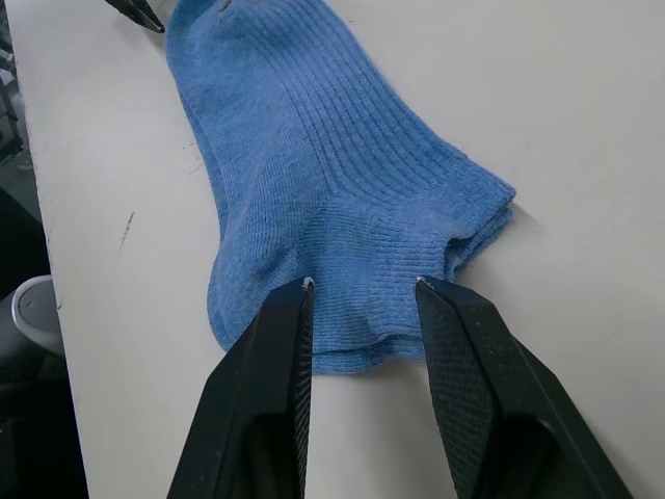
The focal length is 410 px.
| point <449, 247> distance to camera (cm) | 11.3 |
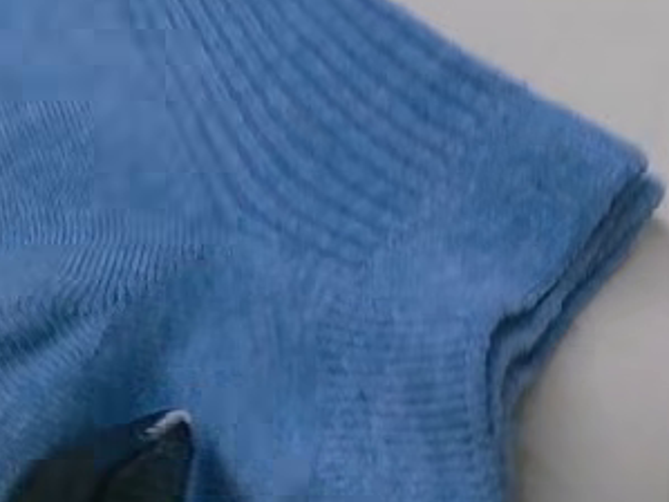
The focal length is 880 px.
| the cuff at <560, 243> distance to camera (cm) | 10.9 |
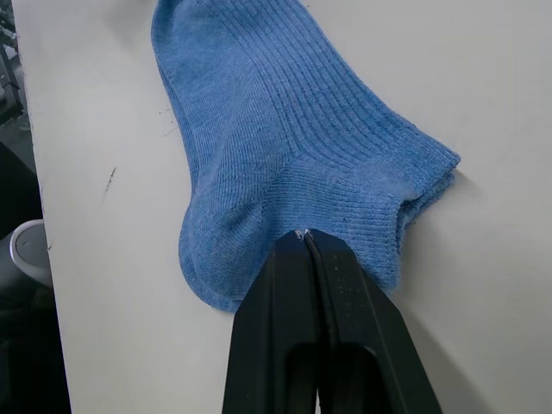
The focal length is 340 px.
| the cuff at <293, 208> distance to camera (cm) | 11.6 |
